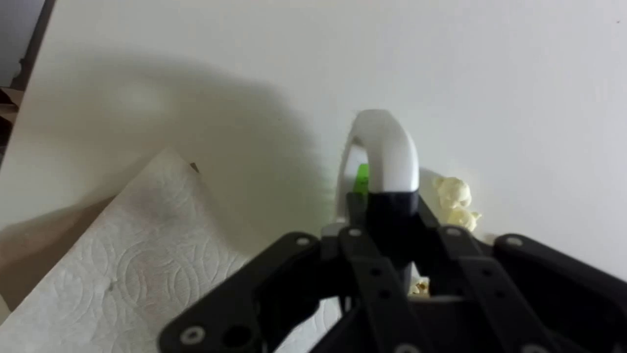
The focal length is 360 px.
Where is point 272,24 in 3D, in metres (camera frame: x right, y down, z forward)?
(-0.025, -0.090, 0.209)

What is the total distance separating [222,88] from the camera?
215mm

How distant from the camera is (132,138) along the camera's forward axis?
222 millimetres

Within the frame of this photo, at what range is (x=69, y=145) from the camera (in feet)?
0.736

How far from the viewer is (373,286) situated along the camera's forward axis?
0.092m

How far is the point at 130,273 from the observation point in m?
0.228

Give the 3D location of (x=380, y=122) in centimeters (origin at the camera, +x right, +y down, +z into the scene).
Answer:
(2.8, -2.4, 15.5)

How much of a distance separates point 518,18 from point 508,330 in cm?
19.1

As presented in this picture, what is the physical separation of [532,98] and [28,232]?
1.060 ft

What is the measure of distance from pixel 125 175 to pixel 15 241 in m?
0.088

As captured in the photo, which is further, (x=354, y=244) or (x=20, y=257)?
(x=20, y=257)

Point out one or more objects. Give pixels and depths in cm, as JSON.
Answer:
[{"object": "brush", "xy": [394, 162], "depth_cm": 14.3}, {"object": "paper towel", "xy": [147, 255], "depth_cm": 22.6}]

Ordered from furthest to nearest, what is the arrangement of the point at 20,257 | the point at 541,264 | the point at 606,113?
the point at 20,257, the point at 606,113, the point at 541,264

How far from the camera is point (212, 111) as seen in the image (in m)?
0.218

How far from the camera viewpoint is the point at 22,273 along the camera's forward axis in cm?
23.7

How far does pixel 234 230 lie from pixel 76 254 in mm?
100

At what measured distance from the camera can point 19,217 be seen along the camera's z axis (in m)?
0.232

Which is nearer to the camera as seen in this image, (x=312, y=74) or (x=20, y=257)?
(x=312, y=74)
